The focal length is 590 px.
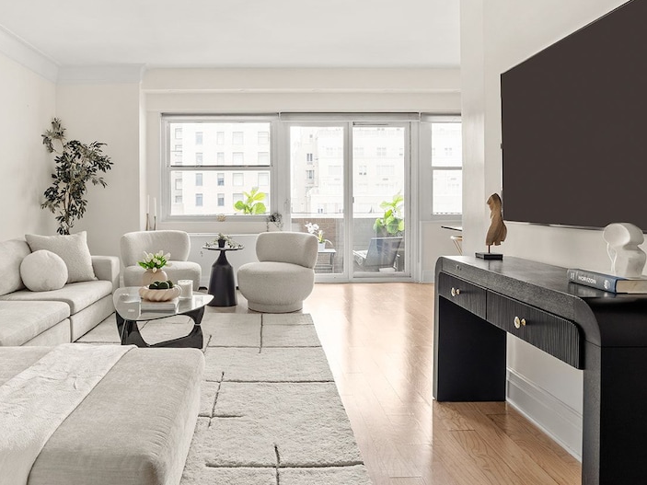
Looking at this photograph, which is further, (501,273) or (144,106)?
(144,106)

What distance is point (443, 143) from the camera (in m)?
7.85

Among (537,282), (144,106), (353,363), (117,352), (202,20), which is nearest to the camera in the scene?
(537,282)

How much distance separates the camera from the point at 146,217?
7.29 m

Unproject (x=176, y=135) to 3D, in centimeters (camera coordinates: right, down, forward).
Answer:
(-190, -138, 750)

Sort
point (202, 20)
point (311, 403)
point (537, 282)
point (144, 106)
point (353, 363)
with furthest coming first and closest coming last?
point (144, 106), point (202, 20), point (353, 363), point (311, 403), point (537, 282)

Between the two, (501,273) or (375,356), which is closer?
(501,273)

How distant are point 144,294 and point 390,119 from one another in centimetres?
471

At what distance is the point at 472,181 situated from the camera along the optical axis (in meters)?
3.78

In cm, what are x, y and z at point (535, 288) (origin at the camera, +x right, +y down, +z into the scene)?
(75, 16, 216)

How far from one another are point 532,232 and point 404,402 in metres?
1.13

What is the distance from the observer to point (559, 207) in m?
2.68

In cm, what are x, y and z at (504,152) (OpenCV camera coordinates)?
(96, -48, 319)

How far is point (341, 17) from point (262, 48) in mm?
1287

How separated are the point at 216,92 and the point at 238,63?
2.19 feet

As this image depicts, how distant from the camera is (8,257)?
455 centimetres

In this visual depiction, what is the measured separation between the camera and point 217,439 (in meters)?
2.66

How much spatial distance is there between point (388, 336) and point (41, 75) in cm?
462

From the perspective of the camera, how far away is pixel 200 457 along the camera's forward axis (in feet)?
8.10

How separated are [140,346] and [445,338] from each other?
6.11 ft

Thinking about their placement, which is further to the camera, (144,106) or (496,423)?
(144,106)

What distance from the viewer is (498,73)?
3341mm

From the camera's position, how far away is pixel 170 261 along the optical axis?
6.00 meters
